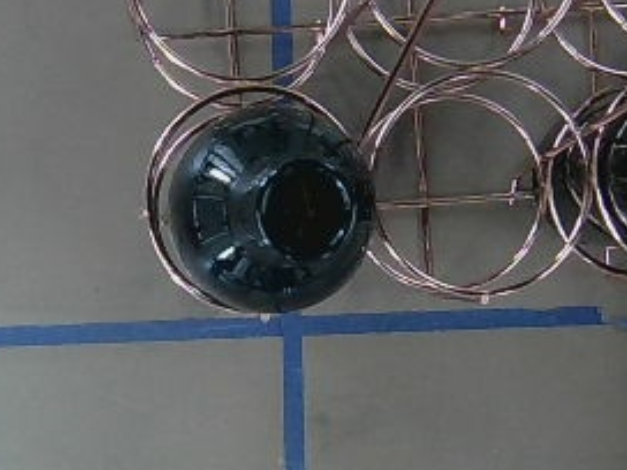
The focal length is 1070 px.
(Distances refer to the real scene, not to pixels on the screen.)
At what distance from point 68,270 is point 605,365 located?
0.269 metres

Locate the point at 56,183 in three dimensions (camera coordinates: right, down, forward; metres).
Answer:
(-0.124, -0.025, 0.514)

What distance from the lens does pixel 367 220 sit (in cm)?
34.7

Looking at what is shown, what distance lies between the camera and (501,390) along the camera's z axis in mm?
531

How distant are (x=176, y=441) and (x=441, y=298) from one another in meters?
0.148

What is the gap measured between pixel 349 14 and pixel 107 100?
0.121m

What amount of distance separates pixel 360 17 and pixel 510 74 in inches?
3.11

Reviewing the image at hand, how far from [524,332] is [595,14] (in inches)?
6.24

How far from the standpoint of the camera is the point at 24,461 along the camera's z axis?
507mm

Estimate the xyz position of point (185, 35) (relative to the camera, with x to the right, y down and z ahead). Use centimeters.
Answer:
(-6.2, -9.5, 52.3)

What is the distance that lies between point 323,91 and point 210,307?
0.389 ft

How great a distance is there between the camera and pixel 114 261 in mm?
515

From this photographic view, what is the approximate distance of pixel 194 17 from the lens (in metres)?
0.524

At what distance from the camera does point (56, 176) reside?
51.4 centimetres

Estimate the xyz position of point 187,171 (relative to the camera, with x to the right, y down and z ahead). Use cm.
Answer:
(-4.3, -2.2, 36.6)

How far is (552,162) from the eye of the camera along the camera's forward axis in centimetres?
47.9

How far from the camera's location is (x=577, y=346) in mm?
535

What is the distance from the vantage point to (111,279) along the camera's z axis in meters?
0.515
